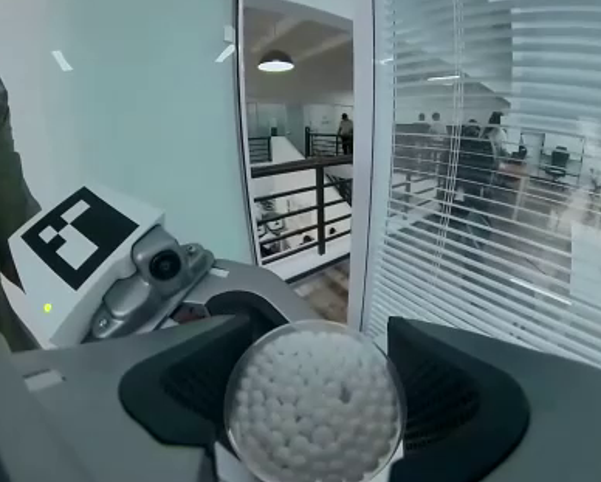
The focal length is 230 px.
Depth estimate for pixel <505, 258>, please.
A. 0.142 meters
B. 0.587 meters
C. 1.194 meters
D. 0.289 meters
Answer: D
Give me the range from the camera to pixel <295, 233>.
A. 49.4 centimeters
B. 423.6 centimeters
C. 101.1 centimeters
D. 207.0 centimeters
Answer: D
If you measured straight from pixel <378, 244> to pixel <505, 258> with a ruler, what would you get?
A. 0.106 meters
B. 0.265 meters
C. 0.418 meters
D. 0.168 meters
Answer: B
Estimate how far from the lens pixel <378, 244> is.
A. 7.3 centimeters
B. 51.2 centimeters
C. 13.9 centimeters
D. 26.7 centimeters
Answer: B
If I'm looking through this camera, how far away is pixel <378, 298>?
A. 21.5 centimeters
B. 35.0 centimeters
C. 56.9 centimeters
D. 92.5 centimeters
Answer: C
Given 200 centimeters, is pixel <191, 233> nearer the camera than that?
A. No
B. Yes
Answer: B
